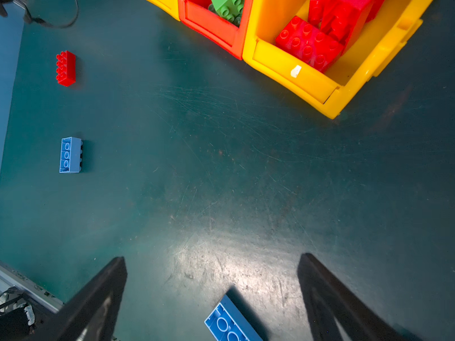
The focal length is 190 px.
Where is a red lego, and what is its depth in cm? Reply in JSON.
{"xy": [301, 39], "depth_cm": 20.3}
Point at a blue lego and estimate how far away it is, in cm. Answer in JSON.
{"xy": [229, 327], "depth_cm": 21.4}
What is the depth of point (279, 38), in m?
0.211
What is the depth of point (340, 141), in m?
0.203
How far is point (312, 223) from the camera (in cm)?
20.7
